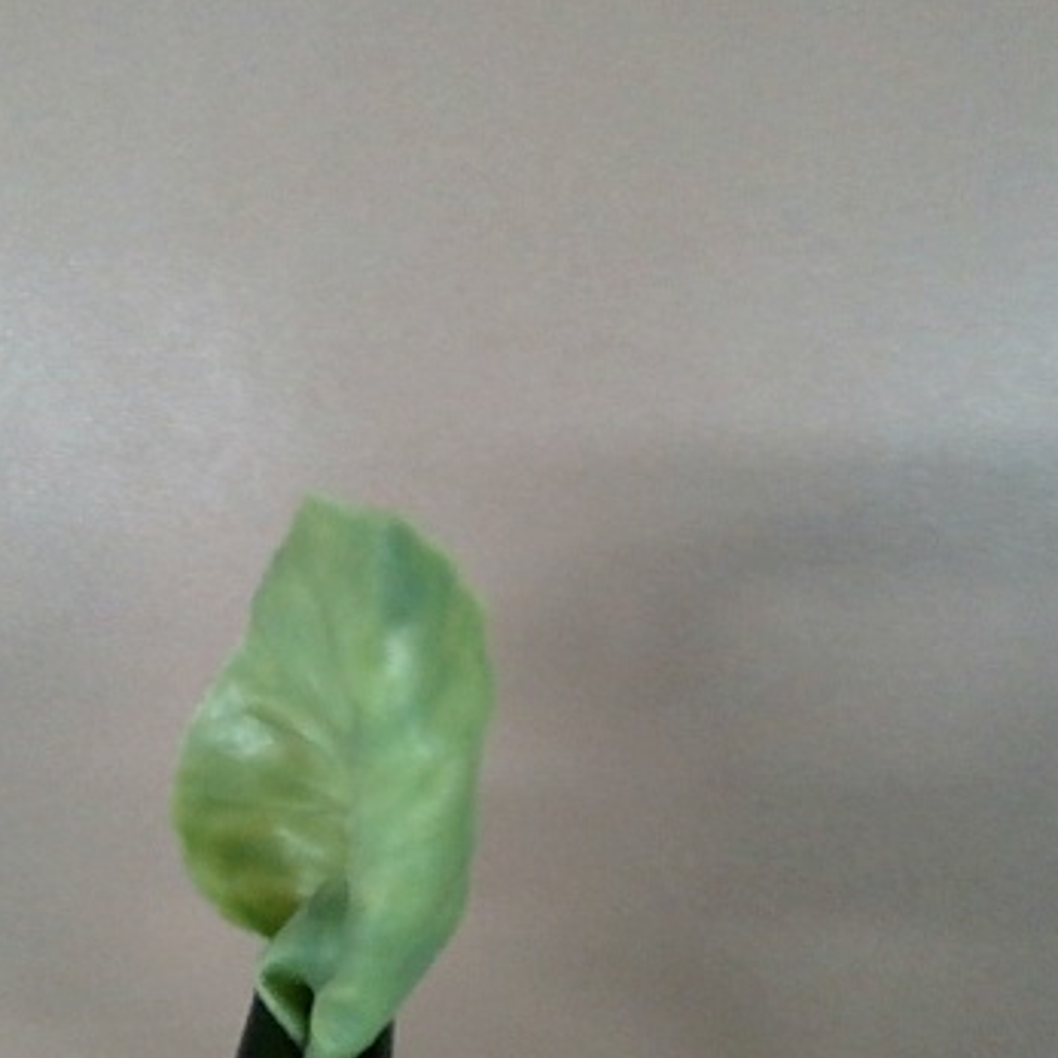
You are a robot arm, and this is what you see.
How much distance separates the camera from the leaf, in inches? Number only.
5.8

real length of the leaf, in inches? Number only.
2.5

